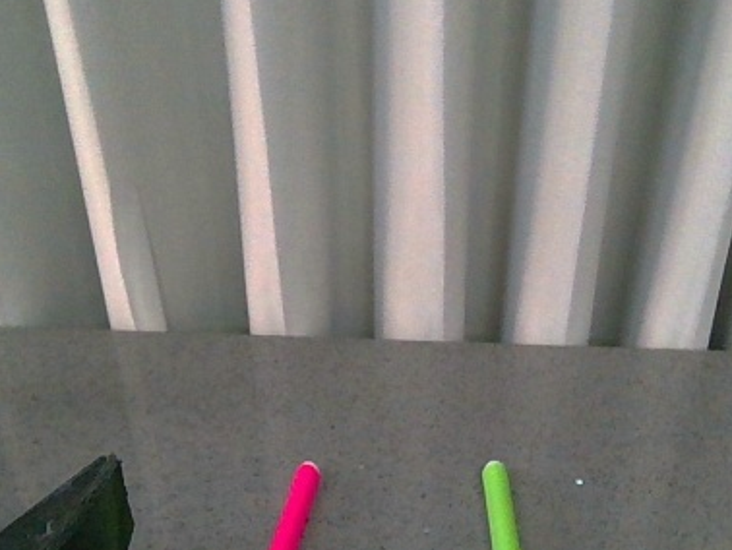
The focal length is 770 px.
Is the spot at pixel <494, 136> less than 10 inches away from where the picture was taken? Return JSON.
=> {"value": false}
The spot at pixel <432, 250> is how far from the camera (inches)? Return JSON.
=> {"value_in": 24.3}
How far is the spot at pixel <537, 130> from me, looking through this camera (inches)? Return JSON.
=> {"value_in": 22.8}
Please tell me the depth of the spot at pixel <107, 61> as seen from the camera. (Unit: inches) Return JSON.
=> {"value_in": 22.1}
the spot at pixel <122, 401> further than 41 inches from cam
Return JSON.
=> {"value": false}
